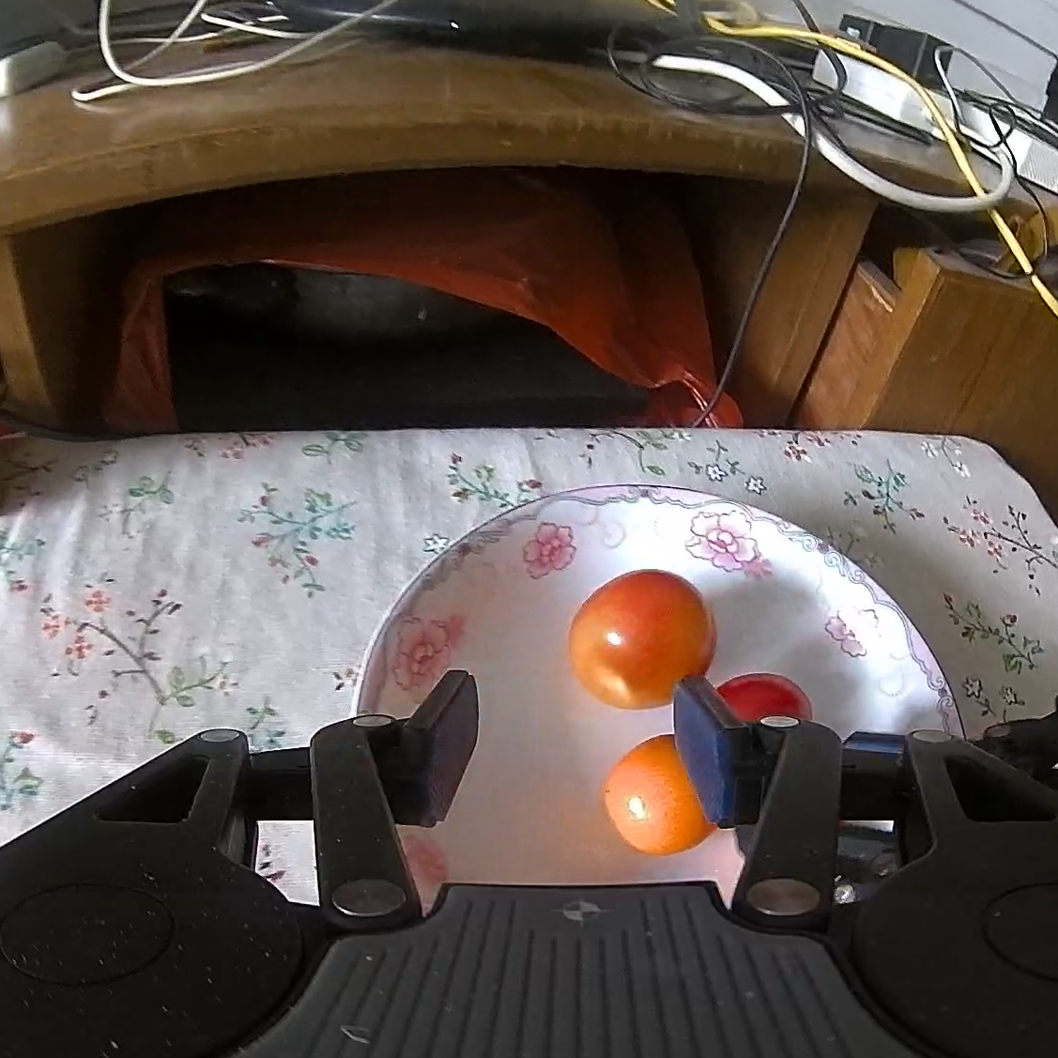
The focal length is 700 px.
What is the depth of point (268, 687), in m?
0.20
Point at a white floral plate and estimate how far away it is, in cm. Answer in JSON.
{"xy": [490, 607], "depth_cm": 21.7}
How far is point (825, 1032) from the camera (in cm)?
4.3
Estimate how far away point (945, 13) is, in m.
0.47
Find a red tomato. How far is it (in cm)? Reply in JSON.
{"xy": [641, 633], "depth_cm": 19.5}
